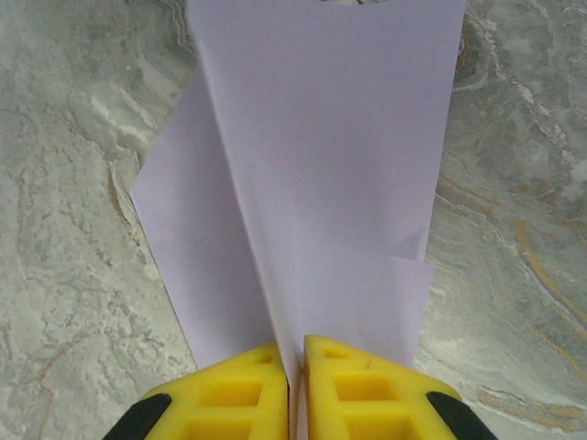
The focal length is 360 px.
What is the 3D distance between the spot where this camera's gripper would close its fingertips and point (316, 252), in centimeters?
2.9

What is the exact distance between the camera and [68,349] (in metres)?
0.105

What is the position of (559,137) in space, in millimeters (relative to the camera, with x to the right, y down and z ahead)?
(85, -27, 113)

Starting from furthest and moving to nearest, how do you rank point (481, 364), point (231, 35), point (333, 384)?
point (231, 35)
point (481, 364)
point (333, 384)

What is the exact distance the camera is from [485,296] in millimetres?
98

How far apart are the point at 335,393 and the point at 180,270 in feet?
0.214

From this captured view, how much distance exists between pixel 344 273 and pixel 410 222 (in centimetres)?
2.6

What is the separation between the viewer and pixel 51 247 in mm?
119

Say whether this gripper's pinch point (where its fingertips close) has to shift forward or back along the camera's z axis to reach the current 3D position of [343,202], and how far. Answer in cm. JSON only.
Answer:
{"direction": "forward", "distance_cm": 1.8}

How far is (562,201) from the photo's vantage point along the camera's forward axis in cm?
10.5

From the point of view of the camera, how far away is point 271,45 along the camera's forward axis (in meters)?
0.142

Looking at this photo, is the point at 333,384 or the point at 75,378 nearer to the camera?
the point at 333,384

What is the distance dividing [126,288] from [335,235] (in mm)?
67

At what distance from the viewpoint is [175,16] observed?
0.156 meters

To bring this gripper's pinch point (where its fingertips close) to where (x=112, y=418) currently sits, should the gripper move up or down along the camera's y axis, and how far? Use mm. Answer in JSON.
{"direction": "down", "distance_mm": 19}

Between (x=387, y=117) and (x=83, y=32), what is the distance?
140 millimetres

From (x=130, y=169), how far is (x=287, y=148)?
0.057m

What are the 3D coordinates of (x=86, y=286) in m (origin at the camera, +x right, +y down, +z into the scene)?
(-0.066, 0.021, 0.112)

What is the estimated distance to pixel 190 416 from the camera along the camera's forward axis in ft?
0.191

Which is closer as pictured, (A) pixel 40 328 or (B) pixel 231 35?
(A) pixel 40 328

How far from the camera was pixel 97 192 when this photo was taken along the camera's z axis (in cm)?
12.5

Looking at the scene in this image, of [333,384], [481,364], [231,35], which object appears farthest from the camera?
[231,35]

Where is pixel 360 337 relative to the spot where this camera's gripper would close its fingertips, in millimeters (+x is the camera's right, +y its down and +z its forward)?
(17, -4, 2)

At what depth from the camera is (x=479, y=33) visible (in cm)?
13.3

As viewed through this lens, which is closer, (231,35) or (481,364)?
(481,364)

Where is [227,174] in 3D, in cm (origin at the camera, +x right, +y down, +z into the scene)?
(-2.3, -1.6, 12.2)
